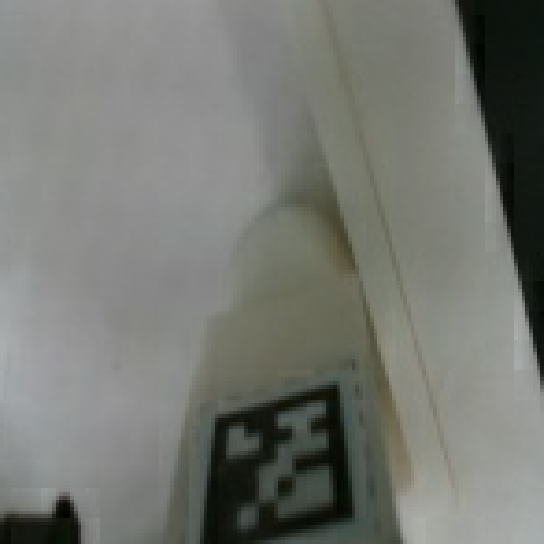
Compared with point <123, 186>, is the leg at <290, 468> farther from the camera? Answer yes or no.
no

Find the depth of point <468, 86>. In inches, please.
4.1 inches

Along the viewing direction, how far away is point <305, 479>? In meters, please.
0.080 meters

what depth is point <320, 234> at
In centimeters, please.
13.0 centimeters

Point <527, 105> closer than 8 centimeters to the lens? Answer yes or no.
no

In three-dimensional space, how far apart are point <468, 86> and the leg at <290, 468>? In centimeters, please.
5.3 centimeters

